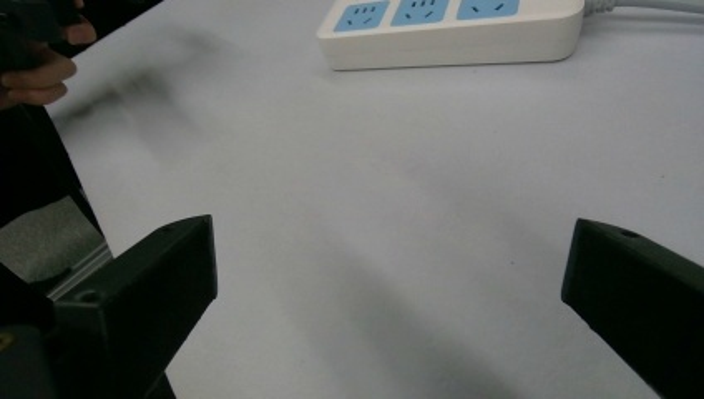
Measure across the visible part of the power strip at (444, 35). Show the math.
Real size ~ 16.2 cm
Edge pixels: (317, 35), (578, 35)
Size in the image = 578 - 317 = 261 px
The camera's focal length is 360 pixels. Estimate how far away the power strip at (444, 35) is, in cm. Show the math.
Depth = focal length * real size / size in the image = 360 * 16.2 / 261 = 22.3 cm
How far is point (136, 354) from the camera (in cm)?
6.3
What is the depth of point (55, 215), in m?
1.483
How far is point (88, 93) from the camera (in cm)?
39.5
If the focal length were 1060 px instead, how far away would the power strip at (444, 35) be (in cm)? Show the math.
Depth = focal length * real size / size in the image = 1060 * 16.2 / 261 = 65.8 cm
